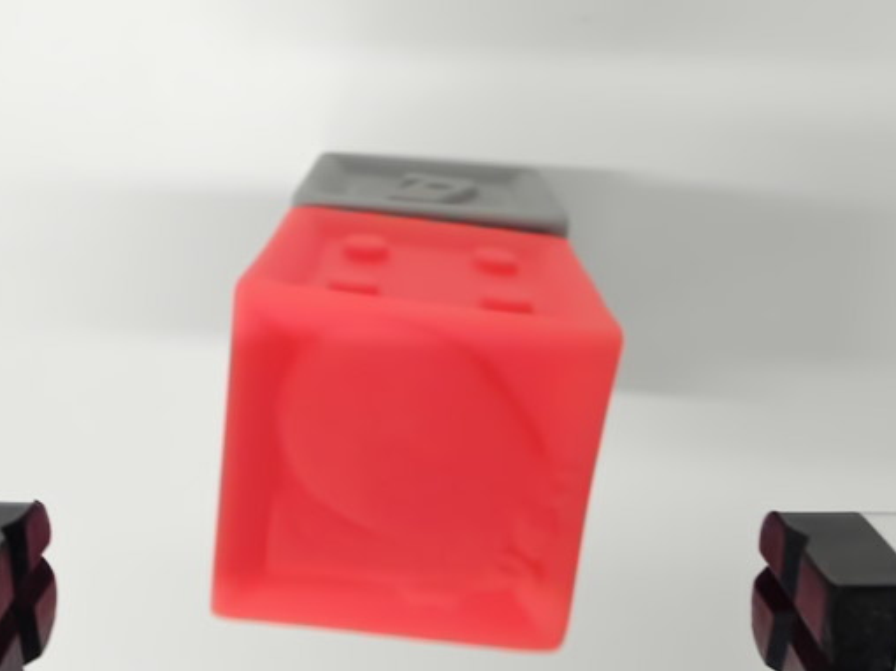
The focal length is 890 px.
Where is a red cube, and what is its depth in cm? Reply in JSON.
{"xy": [422, 367], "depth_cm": 12.1}
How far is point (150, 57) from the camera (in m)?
0.211
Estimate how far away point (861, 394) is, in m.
0.236
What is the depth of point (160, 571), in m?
0.252
